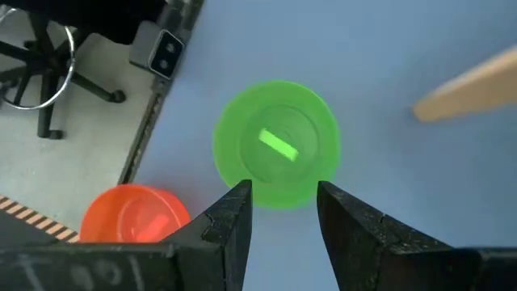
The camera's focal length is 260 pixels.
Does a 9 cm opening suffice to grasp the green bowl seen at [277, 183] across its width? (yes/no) no
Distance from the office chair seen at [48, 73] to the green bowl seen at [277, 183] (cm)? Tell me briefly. Roughly 133.2 cm.
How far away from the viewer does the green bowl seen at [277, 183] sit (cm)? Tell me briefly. Approximately 27.3 cm.
